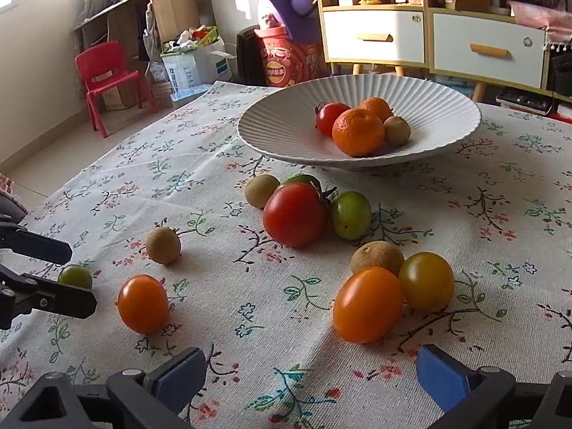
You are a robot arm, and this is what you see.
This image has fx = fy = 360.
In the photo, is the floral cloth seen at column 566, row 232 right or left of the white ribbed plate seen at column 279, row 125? Right.
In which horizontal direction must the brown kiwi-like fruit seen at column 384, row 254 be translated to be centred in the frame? Left.
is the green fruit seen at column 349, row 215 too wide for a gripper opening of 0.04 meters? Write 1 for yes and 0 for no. 0
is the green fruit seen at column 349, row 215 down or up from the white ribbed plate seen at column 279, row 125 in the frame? Down.
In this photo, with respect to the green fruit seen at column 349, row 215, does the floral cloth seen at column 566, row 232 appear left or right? Right.
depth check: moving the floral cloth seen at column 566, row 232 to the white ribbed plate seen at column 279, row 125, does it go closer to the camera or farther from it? Farther.
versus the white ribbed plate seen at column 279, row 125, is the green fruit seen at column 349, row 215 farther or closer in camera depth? Closer.
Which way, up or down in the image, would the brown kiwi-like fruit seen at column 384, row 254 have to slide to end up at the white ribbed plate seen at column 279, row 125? Up.
